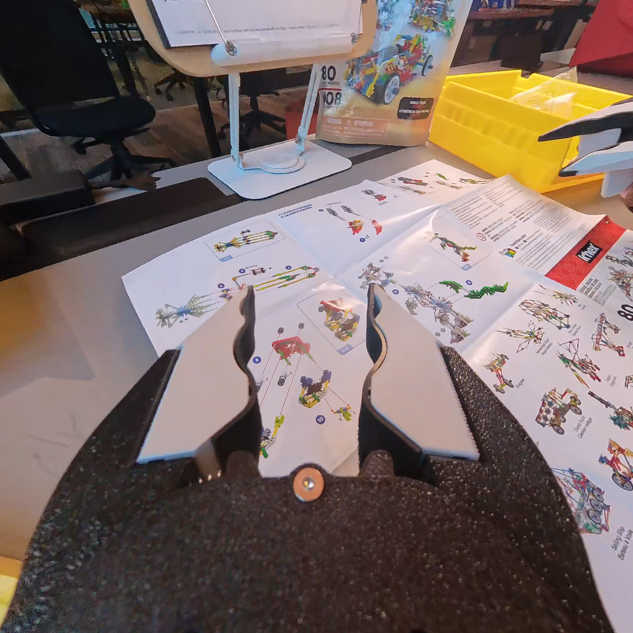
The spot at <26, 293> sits 0.28 meters from the camera.
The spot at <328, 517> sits 0.05 meters from the camera.
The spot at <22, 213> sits 0.35 meters from the camera.
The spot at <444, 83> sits 0.50 meters from the camera.
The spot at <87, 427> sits 0.19 meters from the camera.
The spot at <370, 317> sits 0.12 meters from the camera.
